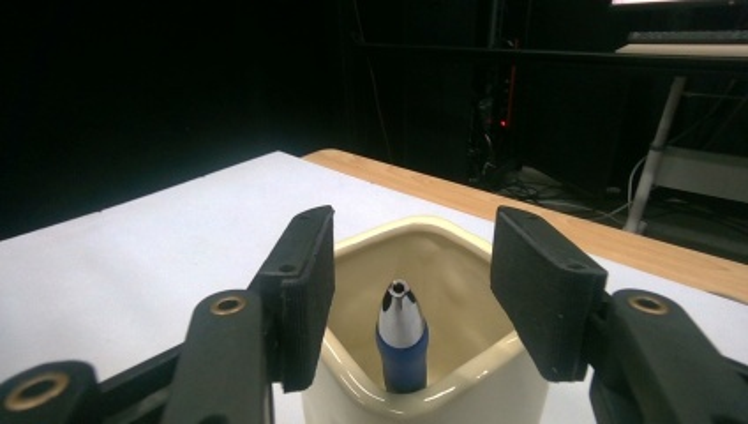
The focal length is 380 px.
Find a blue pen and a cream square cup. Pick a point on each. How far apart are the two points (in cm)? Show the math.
Blue pen: at (401, 324), depth ≈ 8.9 cm
Cream square cup: at (487, 387), depth ≈ 10.5 cm
Offset across the image ≈ 3.3 cm
Depth offset = 10.5 − 8.9 = 1.6 cm
Straight-line distance = √(offset across the image² + depth offset²) = √(3.3² + 1.6²) = 3.7 cm
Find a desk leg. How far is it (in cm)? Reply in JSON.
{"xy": [671, 105], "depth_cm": 122.0}
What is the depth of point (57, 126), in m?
0.91
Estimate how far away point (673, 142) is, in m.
1.52
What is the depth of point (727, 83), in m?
1.37
